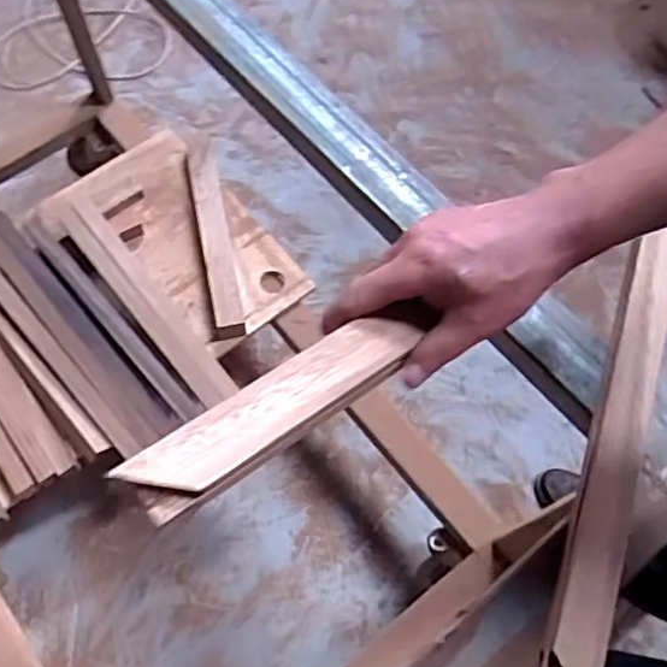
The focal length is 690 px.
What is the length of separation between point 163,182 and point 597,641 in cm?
105.9

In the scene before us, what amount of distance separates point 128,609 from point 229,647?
0.181m

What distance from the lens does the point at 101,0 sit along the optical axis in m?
1.782

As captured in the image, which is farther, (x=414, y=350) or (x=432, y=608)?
(x=432, y=608)

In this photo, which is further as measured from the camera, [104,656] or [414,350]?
[104,656]

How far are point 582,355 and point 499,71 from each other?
1260mm

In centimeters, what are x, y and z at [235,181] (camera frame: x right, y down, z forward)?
(-22.4, -32.9, 151.4)

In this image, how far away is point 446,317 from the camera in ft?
1.342

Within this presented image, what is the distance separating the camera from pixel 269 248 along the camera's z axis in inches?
47.61

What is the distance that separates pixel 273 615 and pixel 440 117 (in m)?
1.125

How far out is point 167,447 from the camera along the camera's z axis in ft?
1.149

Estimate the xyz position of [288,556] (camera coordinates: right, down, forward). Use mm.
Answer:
(-85, 393, 1178)

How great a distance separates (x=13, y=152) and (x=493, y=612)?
1229mm

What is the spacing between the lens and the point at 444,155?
5.055 ft

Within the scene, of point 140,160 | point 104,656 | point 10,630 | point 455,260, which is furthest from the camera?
point 140,160

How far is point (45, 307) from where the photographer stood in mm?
1048

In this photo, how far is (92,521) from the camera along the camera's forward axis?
116.7cm

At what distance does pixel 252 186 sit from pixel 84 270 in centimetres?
51.5

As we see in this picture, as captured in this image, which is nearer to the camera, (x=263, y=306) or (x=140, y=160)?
(x=263, y=306)

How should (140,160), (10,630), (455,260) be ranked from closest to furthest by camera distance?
1. (455,260)
2. (10,630)
3. (140,160)

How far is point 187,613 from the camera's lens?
3.683 feet

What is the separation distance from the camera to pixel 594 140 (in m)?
1.614

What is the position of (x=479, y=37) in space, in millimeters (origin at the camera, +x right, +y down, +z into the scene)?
(337, -697, 1705)
